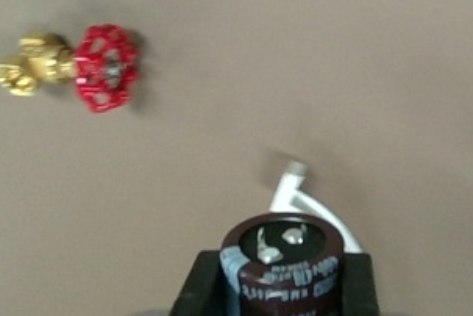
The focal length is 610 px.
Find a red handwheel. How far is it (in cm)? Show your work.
Position in the image: (105, 57)
Opposite edges: (103, 25), (108, 109)
Apparent span = √((108 - 103)² + (109 - 25)²) = 84 px
Physical span ≈ 4.8 cm
Depth = focal length · physical span / apparent span = 610 · 4.8 / 84 = 34.9 cm
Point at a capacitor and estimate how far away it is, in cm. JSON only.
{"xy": [281, 258], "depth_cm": 14.3}
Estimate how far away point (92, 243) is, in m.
0.404
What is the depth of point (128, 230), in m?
0.398
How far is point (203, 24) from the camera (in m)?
0.365
